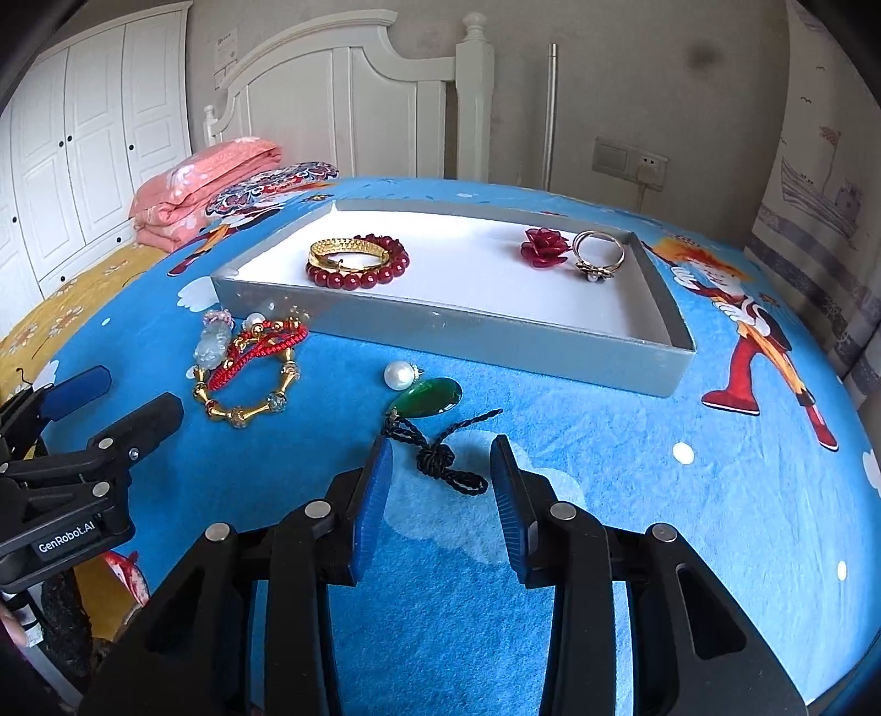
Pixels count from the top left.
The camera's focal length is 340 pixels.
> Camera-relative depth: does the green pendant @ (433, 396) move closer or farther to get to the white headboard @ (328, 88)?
Farther
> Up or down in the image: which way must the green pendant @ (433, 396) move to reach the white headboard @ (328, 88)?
Up
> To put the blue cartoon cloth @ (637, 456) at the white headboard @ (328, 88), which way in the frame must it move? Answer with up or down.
Up
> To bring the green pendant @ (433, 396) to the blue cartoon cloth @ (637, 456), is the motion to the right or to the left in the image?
Right
